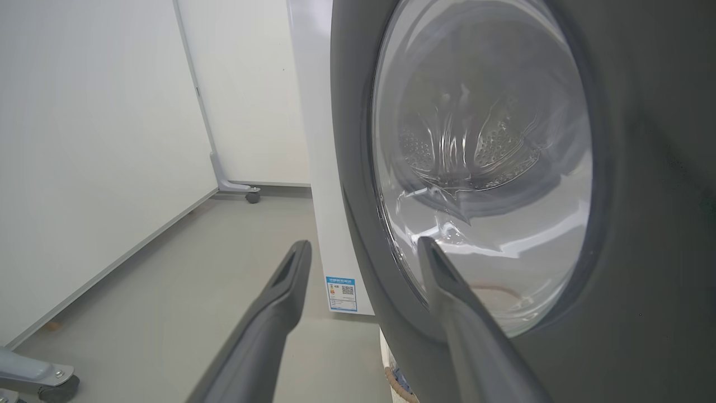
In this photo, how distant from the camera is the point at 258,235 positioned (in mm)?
995

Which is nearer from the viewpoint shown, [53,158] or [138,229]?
[53,158]

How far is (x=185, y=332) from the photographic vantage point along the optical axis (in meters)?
0.637

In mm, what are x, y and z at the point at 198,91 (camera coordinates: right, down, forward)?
(-614, -397, 1060)

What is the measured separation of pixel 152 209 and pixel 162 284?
25.2 cm

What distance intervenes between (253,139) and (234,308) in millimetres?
691

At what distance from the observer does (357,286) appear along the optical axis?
590 millimetres

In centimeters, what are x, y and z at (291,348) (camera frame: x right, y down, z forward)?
(-14.0, 33.1, 59.1)

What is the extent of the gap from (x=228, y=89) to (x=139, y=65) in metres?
0.298

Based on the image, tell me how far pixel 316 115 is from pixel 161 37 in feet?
2.669

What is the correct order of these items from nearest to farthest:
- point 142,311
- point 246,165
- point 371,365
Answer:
point 371,365
point 142,311
point 246,165

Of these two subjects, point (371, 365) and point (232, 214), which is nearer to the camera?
point (371, 365)

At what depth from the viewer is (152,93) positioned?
2.813 feet

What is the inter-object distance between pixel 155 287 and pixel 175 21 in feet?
2.866

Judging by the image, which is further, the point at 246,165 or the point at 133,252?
the point at 246,165

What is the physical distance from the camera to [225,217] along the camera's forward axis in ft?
3.666

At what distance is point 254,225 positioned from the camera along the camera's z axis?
105.4 centimetres

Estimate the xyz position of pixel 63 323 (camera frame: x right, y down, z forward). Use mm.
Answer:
(-741, 327, 658)

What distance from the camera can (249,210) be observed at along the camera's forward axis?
1.167m

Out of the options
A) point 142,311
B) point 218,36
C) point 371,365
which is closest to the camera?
point 371,365

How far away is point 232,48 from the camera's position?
98.4 cm

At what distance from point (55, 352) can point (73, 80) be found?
632 millimetres

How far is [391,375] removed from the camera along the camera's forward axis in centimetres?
39.8
